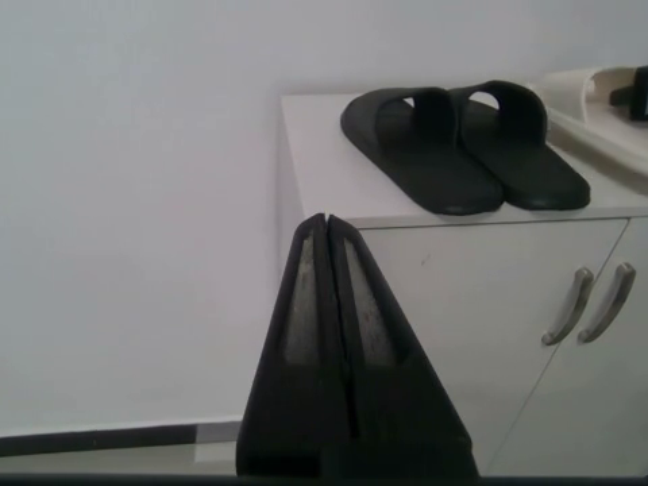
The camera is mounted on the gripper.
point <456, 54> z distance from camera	59.3 centimetres
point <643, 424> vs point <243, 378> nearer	point <643, 424>
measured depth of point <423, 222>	34.4 centimetres
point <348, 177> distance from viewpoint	37.7 centimetres
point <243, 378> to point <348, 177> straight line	61.4 centimetres
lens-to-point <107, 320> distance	72.2 centimetres
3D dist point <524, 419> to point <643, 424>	19.3 centimetres
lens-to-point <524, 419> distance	56.2 centimetres
